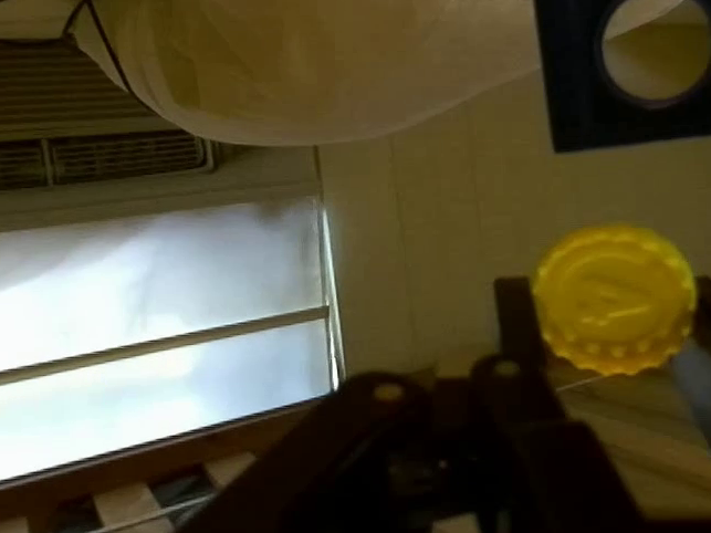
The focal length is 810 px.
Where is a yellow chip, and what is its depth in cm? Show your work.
Pixel: (614, 286)
Edges: (614, 226), (614, 373)
Size in pixels = 373 - 226 = 147 px
Physical size ~ 3.0 cm
Distance = focal length * physical size / size in pixels = 810 * 3.0 / 147 = 16.5 cm
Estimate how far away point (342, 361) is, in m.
1.331
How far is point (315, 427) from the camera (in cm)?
11.1
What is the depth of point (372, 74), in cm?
52.6
